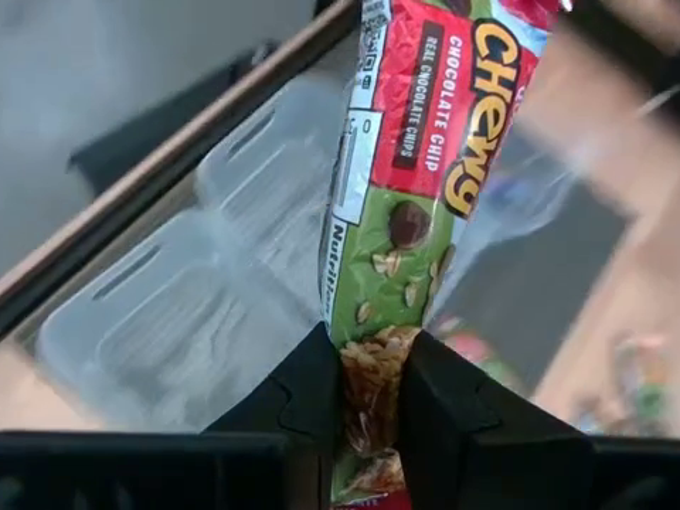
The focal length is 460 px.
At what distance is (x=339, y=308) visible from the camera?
85 mm

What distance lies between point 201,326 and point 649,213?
1.633ft

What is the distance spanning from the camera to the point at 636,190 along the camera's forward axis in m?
0.54

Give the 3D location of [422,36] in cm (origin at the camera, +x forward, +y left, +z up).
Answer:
(8.0, -1.4, 3.7)

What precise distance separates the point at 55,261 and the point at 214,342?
0.14m

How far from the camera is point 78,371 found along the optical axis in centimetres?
31.9

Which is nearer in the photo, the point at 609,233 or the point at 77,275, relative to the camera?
the point at 77,275

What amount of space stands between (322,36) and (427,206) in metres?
0.45

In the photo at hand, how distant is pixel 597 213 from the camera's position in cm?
51.5

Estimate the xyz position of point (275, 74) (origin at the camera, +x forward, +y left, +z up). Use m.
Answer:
(0.447, 0.064, 0.177)

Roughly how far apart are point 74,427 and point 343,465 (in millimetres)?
304

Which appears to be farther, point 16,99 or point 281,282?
point 16,99

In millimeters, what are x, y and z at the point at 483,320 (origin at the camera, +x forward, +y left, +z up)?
(436, -132, -61)

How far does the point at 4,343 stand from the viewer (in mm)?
312

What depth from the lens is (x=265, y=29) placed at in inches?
61.24

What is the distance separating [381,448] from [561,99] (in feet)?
1.88

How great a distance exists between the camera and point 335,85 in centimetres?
46.1

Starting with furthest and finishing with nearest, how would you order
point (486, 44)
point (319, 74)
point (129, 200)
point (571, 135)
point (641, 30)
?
point (641, 30) → point (571, 135) → point (319, 74) → point (129, 200) → point (486, 44)

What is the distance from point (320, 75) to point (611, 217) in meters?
0.35

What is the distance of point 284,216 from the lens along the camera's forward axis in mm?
410

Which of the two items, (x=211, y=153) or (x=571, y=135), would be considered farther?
(x=571, y=135)

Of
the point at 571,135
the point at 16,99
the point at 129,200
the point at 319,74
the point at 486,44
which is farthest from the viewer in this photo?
the point at 16,99

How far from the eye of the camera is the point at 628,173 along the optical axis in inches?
21.48
